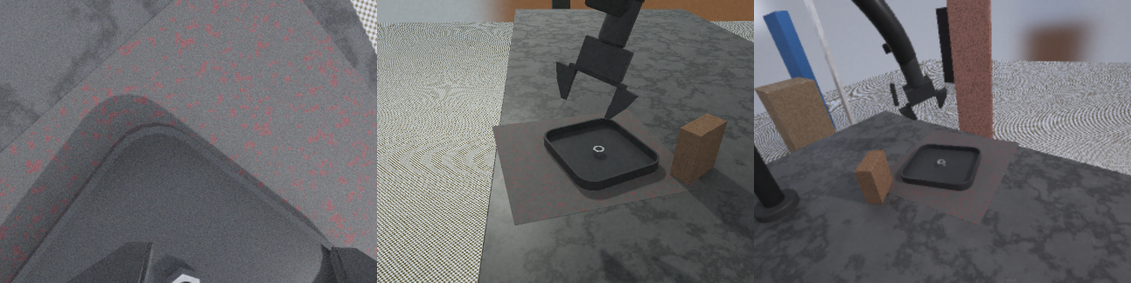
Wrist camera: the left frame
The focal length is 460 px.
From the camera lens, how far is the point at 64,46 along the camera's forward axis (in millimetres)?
265

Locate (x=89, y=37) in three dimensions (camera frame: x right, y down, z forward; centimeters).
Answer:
(-5.7, -6.0, 26.6)

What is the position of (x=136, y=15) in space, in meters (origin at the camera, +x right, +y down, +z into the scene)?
(-0.031, -0.074, 0.268)

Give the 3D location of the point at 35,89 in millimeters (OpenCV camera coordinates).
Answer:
(-87, -30, 266)

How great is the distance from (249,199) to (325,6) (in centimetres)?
13.2

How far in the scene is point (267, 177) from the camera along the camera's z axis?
29.7 cm

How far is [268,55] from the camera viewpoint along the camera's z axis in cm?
28.5

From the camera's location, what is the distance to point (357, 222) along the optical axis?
31.3cm

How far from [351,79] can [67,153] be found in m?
0.186

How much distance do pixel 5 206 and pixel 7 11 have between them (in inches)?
4.36

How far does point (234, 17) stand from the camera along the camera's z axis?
10.92 inches

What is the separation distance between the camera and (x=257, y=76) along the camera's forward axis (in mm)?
286

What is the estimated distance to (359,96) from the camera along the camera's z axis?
29.9cm

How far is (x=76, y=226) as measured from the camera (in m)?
0.279

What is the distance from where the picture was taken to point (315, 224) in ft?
1.011

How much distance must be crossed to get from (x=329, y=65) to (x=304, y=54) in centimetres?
1.9
